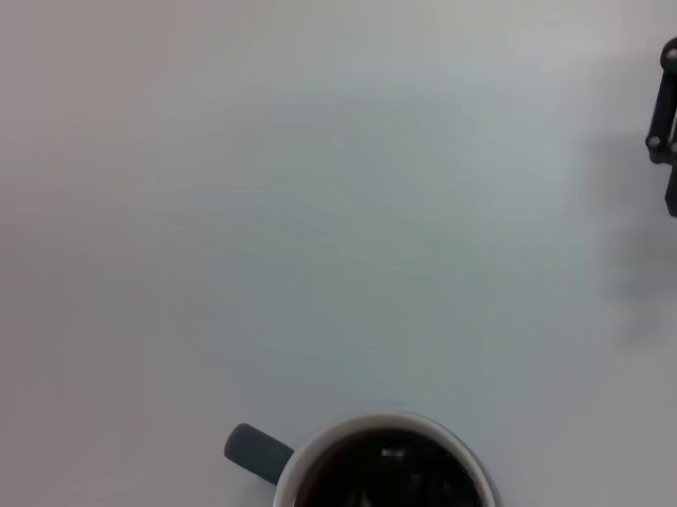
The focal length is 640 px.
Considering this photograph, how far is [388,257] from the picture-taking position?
360 millimetres

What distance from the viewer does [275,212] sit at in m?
0.385

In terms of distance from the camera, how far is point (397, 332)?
1.119 ft

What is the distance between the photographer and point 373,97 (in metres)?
0.408

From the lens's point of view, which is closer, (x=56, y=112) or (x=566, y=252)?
(x=566, y=252)

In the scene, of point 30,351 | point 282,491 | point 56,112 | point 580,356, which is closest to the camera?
point 282,491

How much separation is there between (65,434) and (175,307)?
0.087 metres

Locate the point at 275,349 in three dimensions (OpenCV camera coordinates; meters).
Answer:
(-0.030, 0.050, 0.349)

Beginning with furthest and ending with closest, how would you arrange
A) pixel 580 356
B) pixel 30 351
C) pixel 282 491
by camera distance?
pixel 30 351, pixel 580 356, pixel 282 491

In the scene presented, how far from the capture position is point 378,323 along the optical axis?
345 mm

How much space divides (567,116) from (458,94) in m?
0.065

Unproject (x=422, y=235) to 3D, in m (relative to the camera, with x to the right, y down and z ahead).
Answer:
(0.051, -0.012, 0.363)

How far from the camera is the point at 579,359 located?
32.0 centimetres

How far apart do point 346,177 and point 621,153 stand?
0.508 ft

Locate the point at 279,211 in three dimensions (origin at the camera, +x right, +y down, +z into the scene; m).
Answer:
(-0.031, -0.027, 0.385)

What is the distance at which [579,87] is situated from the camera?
38.6 centimetres

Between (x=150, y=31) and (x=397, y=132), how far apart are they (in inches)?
7.98

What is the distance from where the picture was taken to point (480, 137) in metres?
0.383

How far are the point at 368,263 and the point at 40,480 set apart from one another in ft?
0.681

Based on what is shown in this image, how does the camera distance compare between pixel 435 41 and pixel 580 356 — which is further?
pixel 435 41

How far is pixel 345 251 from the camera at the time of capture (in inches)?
14.41

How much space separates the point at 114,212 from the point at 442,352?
219mm

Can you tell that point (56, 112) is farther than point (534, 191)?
Yes
